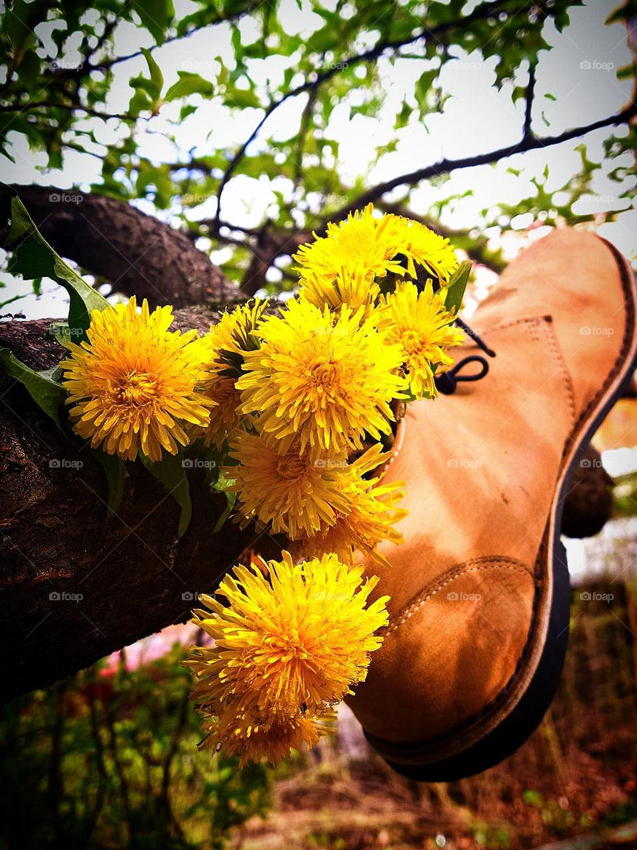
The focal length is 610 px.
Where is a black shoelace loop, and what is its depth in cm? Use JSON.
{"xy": [455, 372], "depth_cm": 25.4}
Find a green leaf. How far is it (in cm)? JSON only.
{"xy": [173, 483], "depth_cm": 14.8}
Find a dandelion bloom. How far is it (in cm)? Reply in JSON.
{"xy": [283, 647], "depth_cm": 13.1}
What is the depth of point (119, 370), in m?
0.130
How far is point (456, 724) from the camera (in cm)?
19.1
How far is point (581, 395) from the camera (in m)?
0.280
